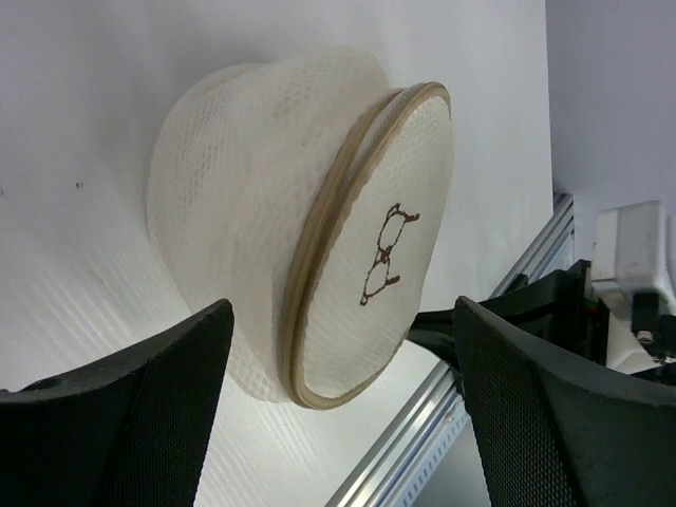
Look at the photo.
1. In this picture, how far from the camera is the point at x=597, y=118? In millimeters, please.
603 mm
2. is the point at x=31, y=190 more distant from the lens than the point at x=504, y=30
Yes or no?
no
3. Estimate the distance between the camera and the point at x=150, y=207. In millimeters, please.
216 mm
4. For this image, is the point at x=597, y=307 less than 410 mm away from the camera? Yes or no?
yes
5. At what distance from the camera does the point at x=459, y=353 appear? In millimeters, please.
144 mm
